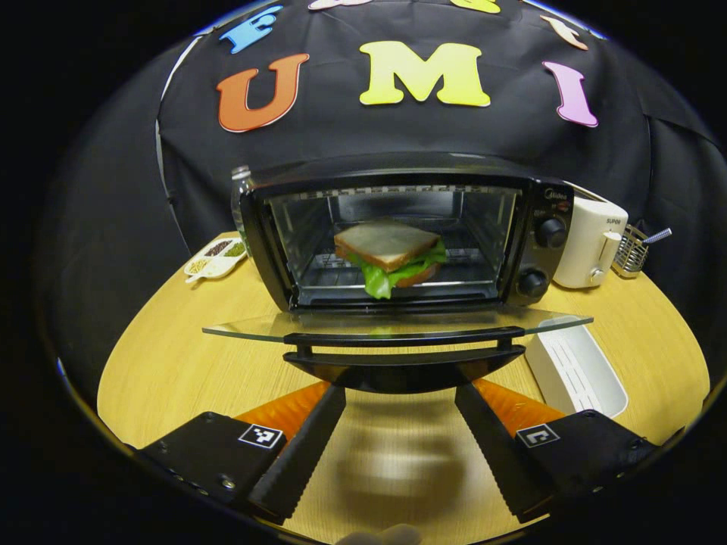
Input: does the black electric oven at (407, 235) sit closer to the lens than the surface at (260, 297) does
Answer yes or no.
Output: yes
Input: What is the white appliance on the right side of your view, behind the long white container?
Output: It is a white toaster with a lever and a knob on its front.
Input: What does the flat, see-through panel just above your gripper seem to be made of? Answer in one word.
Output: Glass
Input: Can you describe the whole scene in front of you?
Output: I'm facing a black toaster oven with its door lowered and a sandwich with green lettuce inside, on a light wood-look table. Around it are a white toaster, a metal holder, a long white container and a divided white dish with small pieces of food. Behind them hangs a dark cloth decorated with colourful letters.
